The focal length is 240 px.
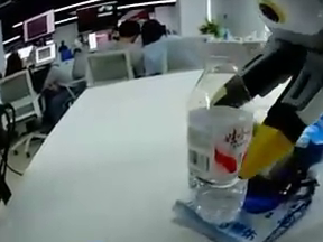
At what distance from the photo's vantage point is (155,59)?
6.911ft

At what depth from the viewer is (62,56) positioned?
5.212m

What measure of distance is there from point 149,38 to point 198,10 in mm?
4018

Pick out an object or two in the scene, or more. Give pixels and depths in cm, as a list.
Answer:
- white table [134, 153]: 42.0 cm

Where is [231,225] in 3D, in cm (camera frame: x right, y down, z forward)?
(6.7, 10.6, 21.5)

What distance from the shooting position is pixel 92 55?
81.51 inches

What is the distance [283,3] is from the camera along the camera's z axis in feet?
0.489

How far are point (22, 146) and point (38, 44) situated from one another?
1497 millimetres

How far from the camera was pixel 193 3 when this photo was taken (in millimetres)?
5417

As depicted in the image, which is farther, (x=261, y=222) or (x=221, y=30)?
(x=221, y=30)

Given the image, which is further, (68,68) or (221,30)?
(221,30)

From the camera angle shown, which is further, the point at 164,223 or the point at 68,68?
the point at 68,68

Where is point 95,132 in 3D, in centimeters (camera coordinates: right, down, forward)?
(-15.5, 2.4, 54.5)

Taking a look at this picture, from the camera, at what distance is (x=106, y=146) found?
46.6 centimetres

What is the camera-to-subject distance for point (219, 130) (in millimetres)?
182

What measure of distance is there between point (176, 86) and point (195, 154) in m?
0.647

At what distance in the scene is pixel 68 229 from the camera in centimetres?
26.1

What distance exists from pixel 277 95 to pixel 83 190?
0.547m
